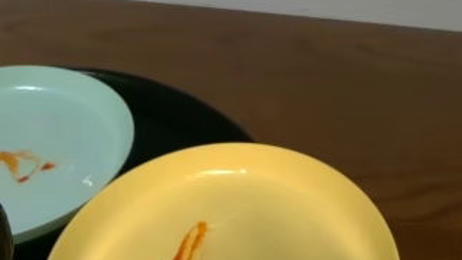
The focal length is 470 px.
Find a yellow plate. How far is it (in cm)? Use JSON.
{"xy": [231, 243], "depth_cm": 27.6}
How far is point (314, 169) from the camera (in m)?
0.302
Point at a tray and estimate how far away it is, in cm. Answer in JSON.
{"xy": [176, 122], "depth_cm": 38.3}
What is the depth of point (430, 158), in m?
0.392
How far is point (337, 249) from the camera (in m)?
0.271
